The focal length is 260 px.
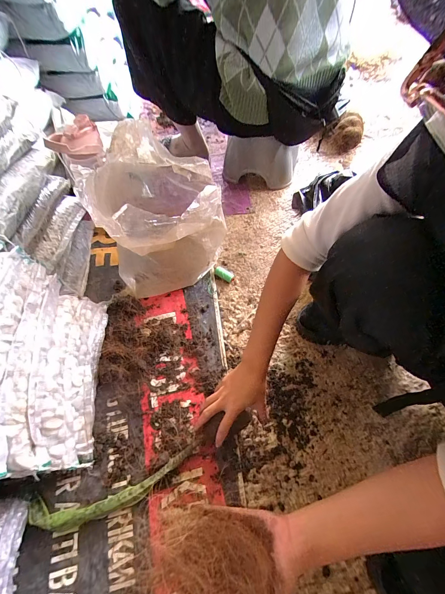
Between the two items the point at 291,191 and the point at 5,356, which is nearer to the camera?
the point at 5,356

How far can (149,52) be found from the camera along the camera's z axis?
631mm

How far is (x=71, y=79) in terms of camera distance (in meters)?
0.899

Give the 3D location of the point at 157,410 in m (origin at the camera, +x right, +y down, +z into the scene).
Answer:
(-0.131, 0.229, 0.532)

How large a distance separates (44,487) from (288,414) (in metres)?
0.469

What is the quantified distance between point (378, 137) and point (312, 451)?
111.1cm

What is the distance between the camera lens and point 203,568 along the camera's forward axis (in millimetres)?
272

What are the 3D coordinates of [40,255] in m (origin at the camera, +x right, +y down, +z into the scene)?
(-0.384, -0.086, 0.554)

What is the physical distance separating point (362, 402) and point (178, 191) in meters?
0.604

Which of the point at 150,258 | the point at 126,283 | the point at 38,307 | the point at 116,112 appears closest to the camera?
the point at 38,307

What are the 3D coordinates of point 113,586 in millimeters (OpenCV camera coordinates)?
(-169, 447, 407)

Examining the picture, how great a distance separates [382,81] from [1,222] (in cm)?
160.0

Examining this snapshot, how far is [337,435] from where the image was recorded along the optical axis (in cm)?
50.2

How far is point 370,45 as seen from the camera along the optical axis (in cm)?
118.5

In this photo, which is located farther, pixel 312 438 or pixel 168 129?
pixel 168 129

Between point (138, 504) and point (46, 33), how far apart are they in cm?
127.4

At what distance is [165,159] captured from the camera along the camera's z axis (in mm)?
493

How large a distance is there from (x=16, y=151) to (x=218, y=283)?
0.512m

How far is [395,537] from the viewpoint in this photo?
279mm

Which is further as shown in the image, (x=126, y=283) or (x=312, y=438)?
(x=126, y=283)

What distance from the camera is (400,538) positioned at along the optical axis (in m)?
0.277

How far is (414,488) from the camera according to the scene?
0.960 feet

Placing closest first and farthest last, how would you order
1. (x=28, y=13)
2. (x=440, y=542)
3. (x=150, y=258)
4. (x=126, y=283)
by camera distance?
(x=440, y=542) → (x=150, y=258) → (x=126, y=283) → (x=28, y=13)
